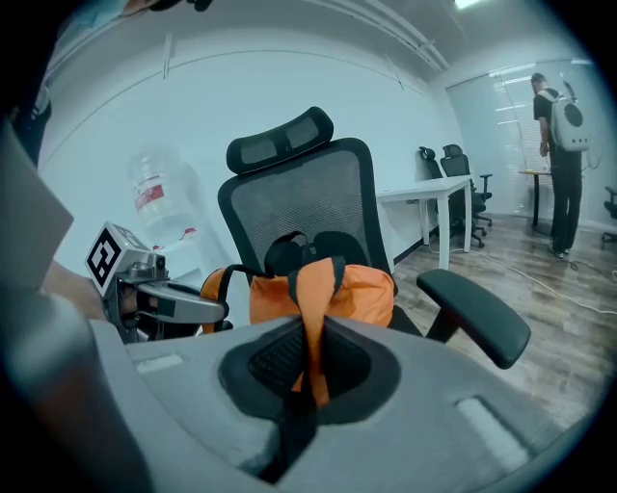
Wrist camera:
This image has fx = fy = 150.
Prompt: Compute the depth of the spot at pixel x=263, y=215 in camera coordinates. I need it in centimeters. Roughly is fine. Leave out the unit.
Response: 47

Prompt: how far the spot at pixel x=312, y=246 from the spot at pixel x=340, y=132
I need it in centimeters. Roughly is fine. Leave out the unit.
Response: 104

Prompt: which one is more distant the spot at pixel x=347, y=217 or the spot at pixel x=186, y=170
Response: spot at pixel x=186, y=170

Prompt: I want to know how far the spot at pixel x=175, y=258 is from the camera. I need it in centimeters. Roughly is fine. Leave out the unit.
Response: 45

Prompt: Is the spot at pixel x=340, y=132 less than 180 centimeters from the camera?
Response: yep

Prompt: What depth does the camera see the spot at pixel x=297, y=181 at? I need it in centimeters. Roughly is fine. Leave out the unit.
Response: 45

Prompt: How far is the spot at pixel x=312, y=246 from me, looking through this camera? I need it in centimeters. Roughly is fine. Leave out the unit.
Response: 44

